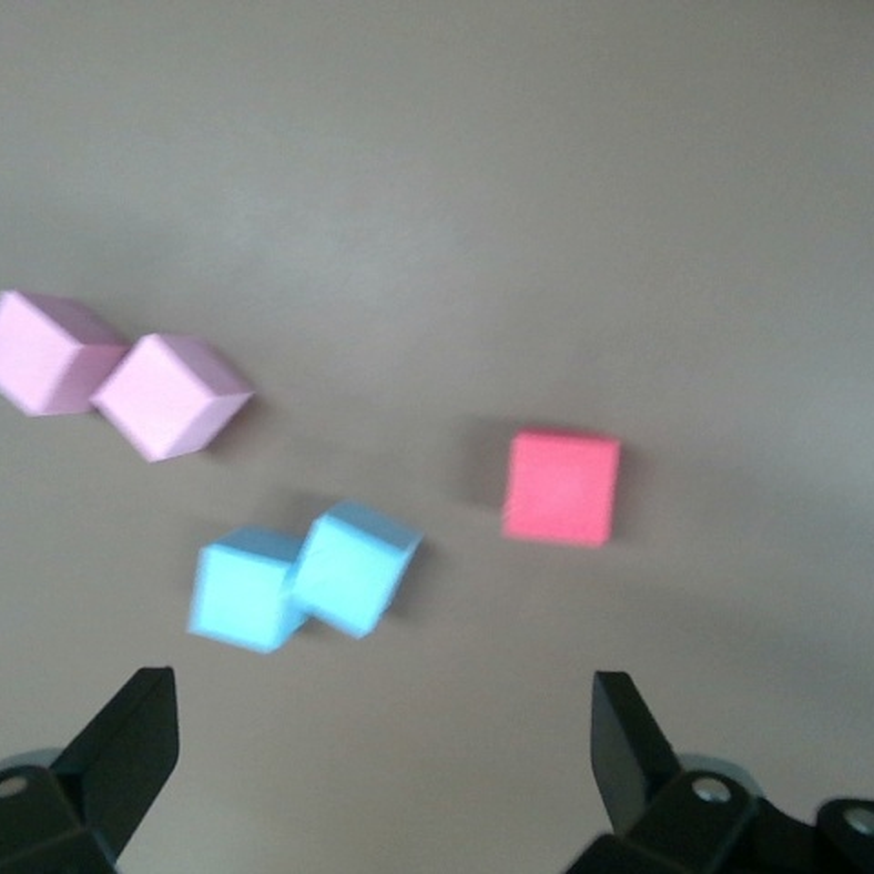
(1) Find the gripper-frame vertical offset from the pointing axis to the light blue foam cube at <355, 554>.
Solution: Down 1.3 in.
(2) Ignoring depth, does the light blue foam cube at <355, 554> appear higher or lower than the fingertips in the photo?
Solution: Higher.
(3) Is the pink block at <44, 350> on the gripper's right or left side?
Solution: Left.
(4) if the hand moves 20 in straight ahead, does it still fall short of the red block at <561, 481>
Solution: No.
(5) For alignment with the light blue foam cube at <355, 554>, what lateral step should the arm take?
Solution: Left 1.4 in.
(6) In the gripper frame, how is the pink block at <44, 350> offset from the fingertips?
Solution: Left 9.7 in, up 3.9 in, forward 12.3 in.
